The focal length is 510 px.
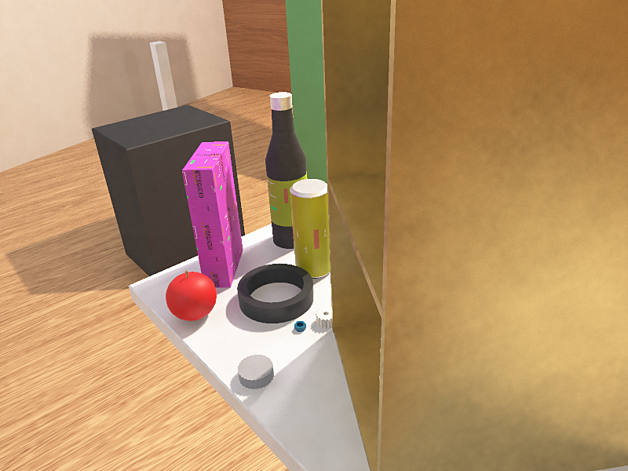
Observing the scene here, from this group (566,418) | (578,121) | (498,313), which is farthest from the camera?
(566,418)

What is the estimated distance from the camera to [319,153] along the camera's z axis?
8.051 ft

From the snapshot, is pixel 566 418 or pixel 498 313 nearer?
pixel 498 313

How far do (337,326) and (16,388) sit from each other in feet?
4.269

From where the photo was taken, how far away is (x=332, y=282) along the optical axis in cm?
58.3

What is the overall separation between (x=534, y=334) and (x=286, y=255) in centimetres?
46.7

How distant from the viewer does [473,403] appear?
0.382m

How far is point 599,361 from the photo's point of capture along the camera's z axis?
0.378 m

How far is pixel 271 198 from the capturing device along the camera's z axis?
2.505 ft

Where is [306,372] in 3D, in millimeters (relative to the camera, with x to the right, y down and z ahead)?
(-8, 153, 567)

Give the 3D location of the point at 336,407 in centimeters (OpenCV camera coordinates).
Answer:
(2.3, 17.6, 52.4)

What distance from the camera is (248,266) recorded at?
755 mm

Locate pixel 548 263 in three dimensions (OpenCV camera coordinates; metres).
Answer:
(0.149, 0.018, 0.323)

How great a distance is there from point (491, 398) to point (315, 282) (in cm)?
36.1

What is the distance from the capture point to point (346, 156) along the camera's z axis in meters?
0.508

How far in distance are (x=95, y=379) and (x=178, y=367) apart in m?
0.243

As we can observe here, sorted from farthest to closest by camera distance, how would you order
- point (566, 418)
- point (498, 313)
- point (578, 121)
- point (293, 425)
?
point (293, 425), point (566, 418), point (498, 313), point (578, 121)

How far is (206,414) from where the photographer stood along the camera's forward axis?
1.384 meters

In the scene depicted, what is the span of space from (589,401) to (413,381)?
15.3cm

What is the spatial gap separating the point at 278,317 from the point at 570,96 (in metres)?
0.446

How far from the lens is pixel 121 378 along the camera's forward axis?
4.955 feet

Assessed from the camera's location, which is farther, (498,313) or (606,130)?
(498,313)

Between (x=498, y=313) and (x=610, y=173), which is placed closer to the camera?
(x=610, y=173)
